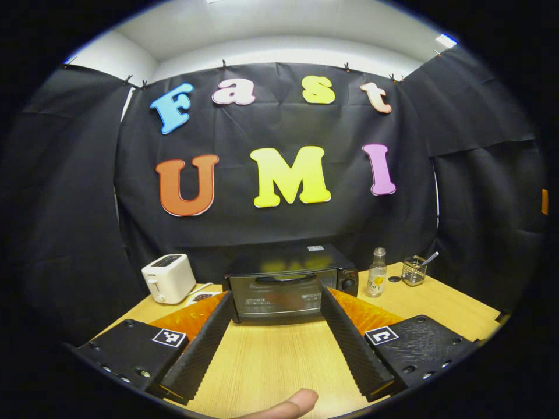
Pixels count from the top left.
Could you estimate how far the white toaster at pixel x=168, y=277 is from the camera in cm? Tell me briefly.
Estimated at 50.3 cm.
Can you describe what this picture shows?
A two-fingered gripper points across a wooden table at a row of kitchen items in front of black cloth, with part of a person's hand at the bottom edge.
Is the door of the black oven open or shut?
The oven door is shut.
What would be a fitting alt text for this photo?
Fisheye view of a gripper facing kitchen appliances on a table, with colourful letters on a black curtain behind.
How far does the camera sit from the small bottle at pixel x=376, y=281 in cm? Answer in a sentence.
The small bottle at pixel x=376, y=281 sits about 48.2 cm away.
